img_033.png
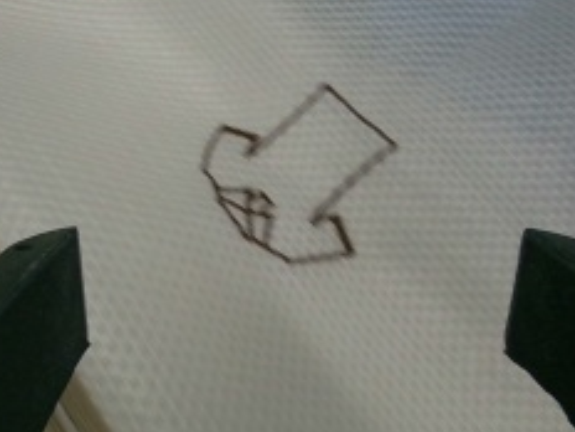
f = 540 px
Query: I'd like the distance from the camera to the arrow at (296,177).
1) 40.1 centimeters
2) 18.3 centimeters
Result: 2
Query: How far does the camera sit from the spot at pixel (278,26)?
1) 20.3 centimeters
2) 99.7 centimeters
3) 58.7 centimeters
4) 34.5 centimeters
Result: 1
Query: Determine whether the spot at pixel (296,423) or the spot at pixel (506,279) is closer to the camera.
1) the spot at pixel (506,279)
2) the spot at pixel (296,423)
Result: 2
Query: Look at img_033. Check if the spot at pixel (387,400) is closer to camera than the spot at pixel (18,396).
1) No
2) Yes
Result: 1
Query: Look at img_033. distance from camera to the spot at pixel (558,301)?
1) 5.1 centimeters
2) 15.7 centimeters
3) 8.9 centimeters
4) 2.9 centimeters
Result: 3
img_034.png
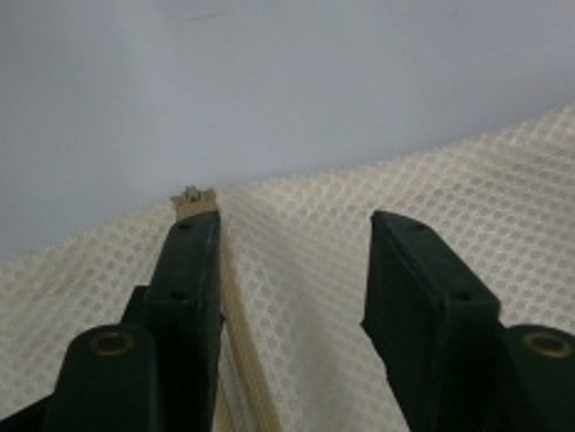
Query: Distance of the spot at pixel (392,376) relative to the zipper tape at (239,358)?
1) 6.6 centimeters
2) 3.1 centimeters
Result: 1
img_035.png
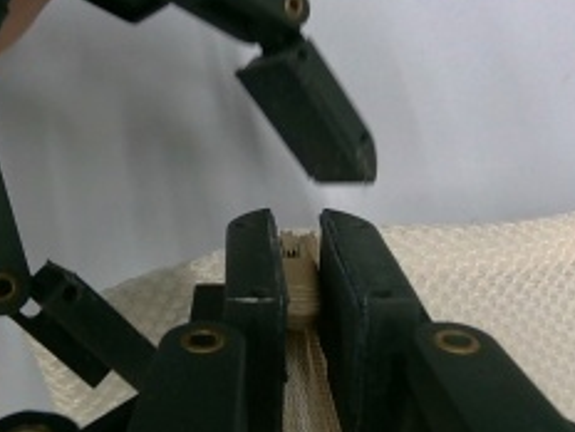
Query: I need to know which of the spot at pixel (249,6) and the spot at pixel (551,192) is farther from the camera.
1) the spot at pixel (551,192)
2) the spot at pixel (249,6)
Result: 1
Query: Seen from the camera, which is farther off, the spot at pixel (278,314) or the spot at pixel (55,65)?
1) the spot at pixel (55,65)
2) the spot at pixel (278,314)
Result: 1
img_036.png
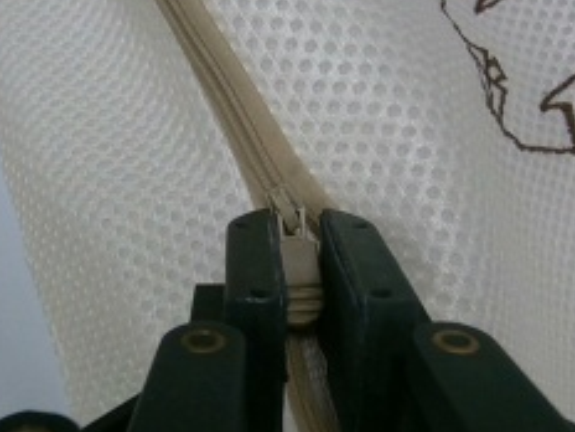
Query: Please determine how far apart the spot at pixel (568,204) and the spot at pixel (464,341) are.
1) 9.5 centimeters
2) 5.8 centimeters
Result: 1
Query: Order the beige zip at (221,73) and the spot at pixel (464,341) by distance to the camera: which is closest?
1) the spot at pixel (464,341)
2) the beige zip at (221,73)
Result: 1
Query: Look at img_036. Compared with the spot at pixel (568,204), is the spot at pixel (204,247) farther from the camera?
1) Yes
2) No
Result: 2
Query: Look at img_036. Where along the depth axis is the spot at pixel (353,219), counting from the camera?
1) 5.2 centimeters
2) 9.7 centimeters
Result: 2
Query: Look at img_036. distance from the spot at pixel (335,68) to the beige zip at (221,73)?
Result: 2.5 centimeters.
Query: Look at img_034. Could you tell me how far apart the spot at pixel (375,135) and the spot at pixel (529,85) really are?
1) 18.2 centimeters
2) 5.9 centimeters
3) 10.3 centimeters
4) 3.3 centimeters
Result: 2
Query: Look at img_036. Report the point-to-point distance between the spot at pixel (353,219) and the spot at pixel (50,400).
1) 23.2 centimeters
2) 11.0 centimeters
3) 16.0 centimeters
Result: 2
